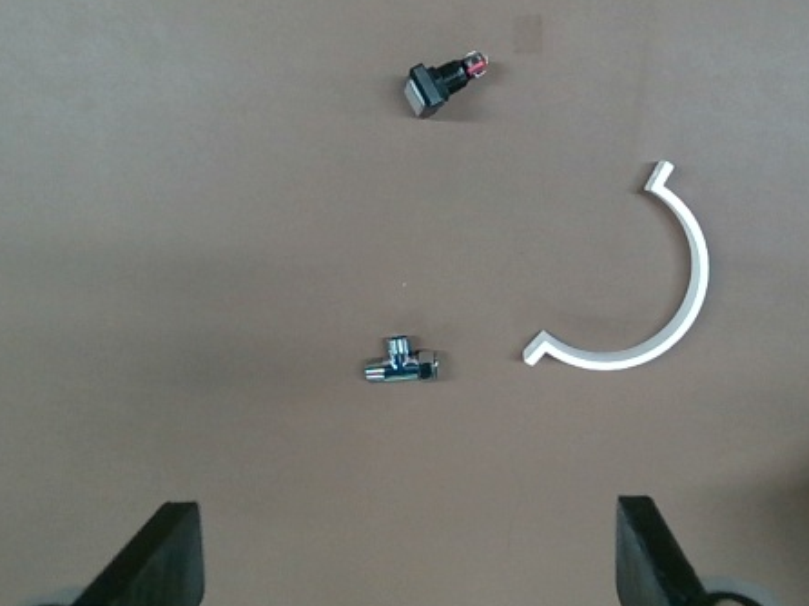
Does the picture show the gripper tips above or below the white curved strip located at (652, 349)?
below

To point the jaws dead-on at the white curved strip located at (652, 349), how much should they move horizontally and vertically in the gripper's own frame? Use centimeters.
16.5 cm right, 5.2 cm down

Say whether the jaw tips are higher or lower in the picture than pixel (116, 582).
higher

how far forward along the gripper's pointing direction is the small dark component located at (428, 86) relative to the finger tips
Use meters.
0.366 m

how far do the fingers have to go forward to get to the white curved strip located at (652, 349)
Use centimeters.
39.3 cm

